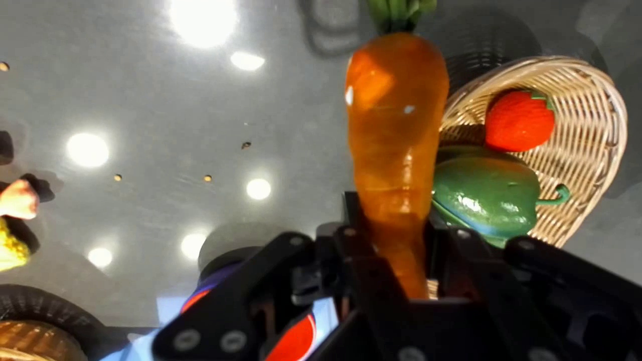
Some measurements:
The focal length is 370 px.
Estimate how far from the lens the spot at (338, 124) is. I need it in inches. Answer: The camera is 12.4 inches from the spot at (338, 124).
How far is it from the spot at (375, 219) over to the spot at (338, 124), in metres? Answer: About 0.180 metres.
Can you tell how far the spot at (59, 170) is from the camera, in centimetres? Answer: 32.4 centimetres.
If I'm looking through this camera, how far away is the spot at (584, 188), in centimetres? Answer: It's 30.2 centimetres away.
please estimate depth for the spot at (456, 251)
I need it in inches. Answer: Roughly 4.6 inches.
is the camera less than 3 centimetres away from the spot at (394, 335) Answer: No
